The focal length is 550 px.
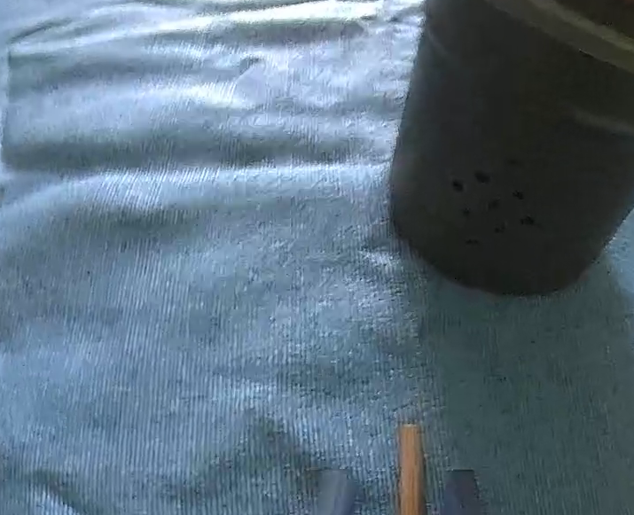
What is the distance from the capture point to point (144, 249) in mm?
165

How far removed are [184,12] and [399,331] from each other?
20.4 cm

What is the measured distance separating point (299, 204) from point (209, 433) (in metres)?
0.078

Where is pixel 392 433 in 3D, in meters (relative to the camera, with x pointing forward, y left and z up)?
(0.131, -0.018, -0.044)

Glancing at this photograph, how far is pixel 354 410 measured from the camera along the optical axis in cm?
13.5

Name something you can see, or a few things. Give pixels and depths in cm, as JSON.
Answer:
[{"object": "dark holder", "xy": [554, 110], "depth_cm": 10.2}, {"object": "blue towel", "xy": [93, 287], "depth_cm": 15.6}]

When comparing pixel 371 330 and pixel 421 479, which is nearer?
pixel 421 479

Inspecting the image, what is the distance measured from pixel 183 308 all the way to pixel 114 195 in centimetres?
5.5

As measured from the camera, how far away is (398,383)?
0.456 ft

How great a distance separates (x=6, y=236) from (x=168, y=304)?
7.2 centimetres

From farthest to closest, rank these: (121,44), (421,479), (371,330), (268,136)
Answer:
(121,44) → (268,136) → (371,330) → (421,479)

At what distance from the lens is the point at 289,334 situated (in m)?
0.147

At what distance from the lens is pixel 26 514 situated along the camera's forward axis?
11.6 cm

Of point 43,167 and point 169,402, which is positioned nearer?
point 169,402

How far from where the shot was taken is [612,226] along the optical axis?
5.42 inches

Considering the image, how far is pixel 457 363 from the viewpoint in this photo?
142 millimetres

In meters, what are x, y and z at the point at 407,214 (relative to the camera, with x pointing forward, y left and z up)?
(0.160, -0.026, 0.013)

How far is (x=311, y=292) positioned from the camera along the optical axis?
0.155 m
